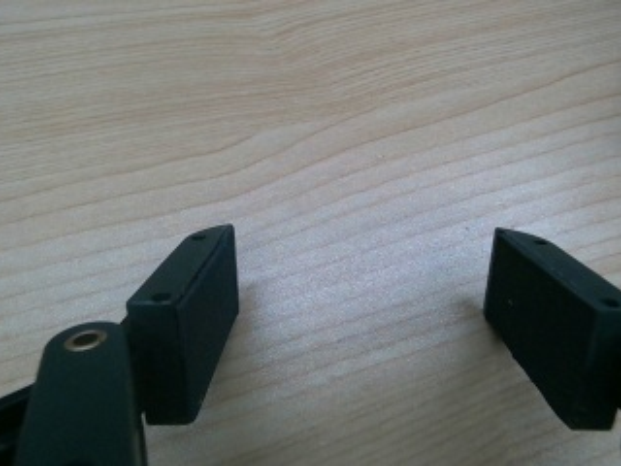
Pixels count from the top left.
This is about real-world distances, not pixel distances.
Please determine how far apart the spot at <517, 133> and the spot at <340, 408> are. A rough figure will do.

10 centimeters

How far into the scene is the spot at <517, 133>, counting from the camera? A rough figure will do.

14 centimeters

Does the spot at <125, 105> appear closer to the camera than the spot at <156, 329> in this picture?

no

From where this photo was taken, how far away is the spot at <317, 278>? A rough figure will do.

11 centimeters

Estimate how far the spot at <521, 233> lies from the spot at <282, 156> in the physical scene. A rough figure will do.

7 centimeters

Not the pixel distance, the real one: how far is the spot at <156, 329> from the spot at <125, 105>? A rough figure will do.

11 centimeters

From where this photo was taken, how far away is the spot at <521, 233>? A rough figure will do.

9 centimeters

